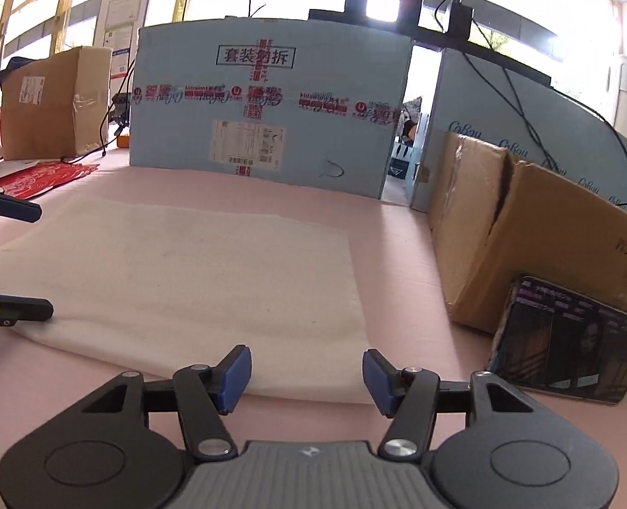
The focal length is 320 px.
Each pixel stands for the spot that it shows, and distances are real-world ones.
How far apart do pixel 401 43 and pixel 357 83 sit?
0.100m

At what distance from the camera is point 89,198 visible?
365 millimetres

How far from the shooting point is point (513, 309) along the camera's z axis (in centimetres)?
17.7

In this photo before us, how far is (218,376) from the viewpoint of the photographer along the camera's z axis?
9.3 centimetres

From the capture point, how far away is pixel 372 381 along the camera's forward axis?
115 mm

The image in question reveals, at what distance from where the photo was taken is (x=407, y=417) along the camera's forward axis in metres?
0.065

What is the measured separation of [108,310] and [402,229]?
35.1cm

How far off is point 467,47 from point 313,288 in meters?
0.453

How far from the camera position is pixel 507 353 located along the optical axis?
17.8 centimetres

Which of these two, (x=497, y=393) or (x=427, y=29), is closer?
(x=497, y=393)

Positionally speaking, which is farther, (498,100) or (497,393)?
(498,100)

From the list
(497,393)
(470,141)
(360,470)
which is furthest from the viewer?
(470,141)

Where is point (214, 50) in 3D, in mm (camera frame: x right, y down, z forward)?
(-161, -343, 433)

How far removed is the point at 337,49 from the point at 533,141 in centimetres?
34.3

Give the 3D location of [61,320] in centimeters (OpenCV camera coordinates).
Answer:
(-17.3, 4.2, 16.5)

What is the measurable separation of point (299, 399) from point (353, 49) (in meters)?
0.473

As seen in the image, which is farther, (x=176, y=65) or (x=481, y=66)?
(x=176, y=65)

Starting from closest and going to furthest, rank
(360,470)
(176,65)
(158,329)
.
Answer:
(360,470) → (158,329) → (176,65)

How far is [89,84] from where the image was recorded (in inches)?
21.49

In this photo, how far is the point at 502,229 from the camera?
0.180m

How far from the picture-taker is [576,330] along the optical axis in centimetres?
16.6

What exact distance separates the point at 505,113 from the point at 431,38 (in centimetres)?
16.5

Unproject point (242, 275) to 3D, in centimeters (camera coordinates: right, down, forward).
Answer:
(-5.8, 1.7, 25.8)
